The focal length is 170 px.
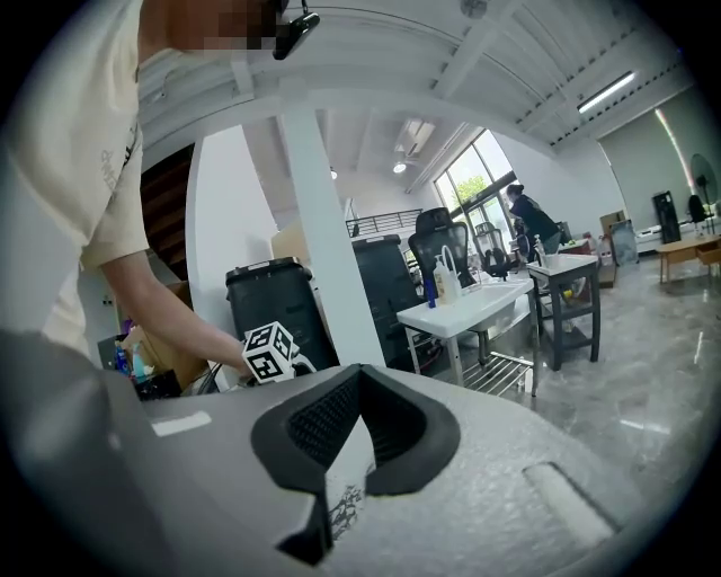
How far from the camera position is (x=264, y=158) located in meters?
4.37

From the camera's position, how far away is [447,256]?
109.6 centimetres

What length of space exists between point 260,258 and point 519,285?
261.0cm

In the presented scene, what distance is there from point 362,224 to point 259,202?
4.42 meters

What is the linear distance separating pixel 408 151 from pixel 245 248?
569.7cm

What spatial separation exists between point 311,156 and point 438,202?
6.99m

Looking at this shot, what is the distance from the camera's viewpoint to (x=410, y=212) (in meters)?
6.22

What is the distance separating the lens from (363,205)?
6190mm

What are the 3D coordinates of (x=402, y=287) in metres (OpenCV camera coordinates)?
(0.295, 0.020, 1.173)

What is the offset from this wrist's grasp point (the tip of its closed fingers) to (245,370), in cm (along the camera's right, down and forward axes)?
(-23.1, 12.2, 18.4)

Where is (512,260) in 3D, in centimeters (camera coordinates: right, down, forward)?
(222.0, -35.4, 200.7)

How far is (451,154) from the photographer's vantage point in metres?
4.62

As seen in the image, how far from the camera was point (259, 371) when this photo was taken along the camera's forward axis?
25.5 cm

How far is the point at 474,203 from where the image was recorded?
4.74 m

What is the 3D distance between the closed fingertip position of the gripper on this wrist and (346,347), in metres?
0.69

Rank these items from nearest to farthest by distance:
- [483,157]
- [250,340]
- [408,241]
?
[250,340], [408,241], [483,157]

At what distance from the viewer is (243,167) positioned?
6.153 feet

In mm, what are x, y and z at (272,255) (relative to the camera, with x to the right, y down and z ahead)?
(-1487, -501, 2661)

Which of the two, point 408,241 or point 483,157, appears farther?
point 483,157

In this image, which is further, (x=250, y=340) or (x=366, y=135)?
(x=366, y=135)

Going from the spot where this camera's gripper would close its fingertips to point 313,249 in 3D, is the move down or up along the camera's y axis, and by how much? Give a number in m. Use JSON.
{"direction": "up", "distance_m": 0.216}

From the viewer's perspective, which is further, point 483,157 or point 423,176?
point 423,176

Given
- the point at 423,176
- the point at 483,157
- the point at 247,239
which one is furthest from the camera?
the point at 423,176

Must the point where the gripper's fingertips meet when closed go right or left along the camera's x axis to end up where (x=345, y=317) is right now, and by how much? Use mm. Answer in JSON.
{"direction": "left", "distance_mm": 62}

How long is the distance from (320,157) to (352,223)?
19.477 ft

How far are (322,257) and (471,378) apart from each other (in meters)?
1.20

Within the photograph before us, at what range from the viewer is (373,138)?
459.1 centimetres
